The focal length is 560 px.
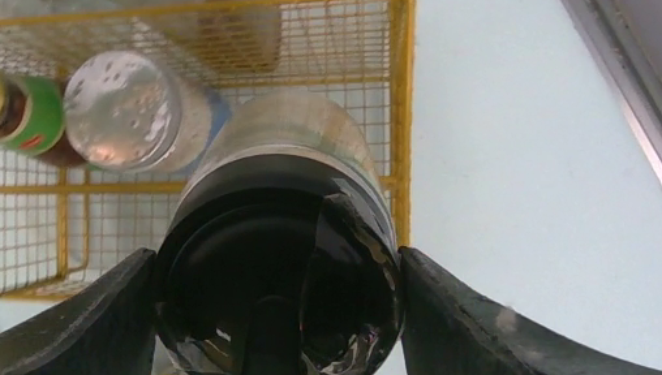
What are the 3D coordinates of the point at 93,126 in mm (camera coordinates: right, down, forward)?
(-114, -29, 258)

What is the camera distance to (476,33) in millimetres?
431

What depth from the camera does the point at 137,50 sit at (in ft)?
0.861

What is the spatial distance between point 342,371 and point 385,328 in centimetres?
1.5

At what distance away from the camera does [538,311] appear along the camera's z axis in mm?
428

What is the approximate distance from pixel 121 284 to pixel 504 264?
36.6cm

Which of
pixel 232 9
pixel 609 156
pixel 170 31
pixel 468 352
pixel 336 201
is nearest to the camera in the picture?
pixel 468 352

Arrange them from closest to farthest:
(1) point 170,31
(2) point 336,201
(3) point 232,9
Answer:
1. (2) point 336,201
2. (3) point 232,9
3. (1) point 170,31

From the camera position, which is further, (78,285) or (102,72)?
(78,285)

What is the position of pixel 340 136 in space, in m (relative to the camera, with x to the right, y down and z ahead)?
(0.002, -0.015, 0.170)

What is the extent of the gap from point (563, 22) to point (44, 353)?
0.435 m

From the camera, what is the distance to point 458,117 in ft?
1.416

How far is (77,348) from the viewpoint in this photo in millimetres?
81

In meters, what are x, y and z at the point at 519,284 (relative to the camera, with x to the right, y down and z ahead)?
(0.139, 0.072, 0.429)

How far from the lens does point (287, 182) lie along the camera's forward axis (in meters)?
0.127

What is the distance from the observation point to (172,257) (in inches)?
5.03

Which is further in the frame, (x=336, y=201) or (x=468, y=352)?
(x=336, y=201)

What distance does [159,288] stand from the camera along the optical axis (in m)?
0.130

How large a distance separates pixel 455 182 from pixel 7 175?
369 mm

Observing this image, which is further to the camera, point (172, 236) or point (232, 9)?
point (232, 9)

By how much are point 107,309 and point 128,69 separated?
0.187 m

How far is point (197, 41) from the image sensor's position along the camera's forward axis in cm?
29.2

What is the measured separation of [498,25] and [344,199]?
34.8 cm
